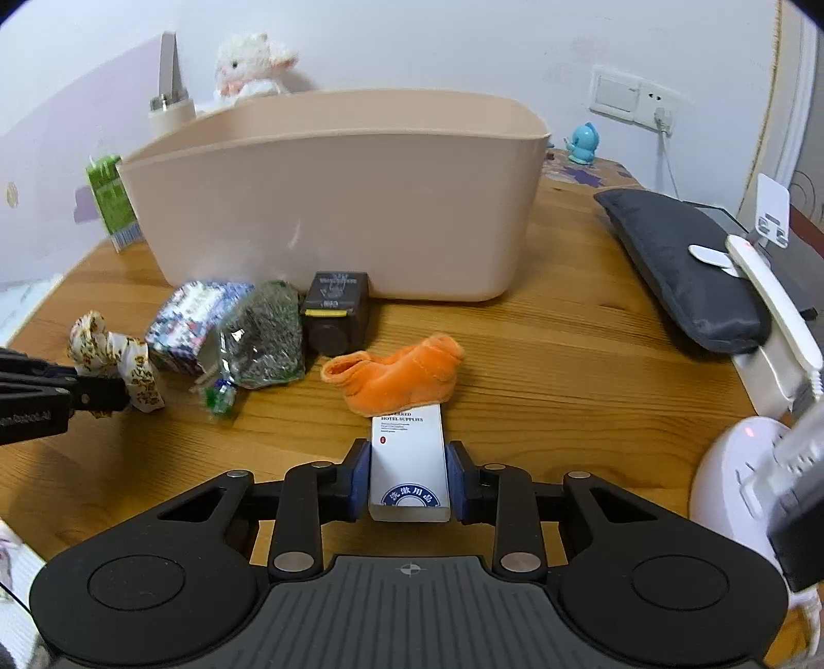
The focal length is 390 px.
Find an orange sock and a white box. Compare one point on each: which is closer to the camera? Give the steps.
Orange sock: at (418, 374), depth: about 15.7 cm
White box: at (407, 477), depth: about 13.4 cm
Comparison: 13.4 < 15.7
Closer to the camera: white box
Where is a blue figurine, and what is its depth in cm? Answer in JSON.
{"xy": [582, 147], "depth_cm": 50.0}
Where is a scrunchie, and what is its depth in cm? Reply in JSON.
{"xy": [98, 351], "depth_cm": 15.3}
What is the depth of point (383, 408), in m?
0.161
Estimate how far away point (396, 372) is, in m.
0.157
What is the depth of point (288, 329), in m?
0.202
